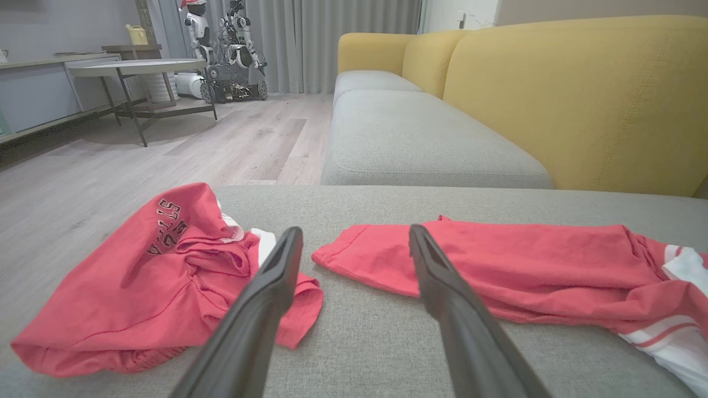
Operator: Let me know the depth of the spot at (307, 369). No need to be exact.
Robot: 20 centimeters
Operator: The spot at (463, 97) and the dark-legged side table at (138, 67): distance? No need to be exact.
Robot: 178 centimeters
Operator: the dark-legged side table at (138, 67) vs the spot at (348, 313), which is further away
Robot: the dark-legged side table at (138, 67)
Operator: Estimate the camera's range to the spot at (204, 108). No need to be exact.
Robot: 214 centimeters
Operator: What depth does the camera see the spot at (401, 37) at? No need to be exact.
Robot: 249 centimeters
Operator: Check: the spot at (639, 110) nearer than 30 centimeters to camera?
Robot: no
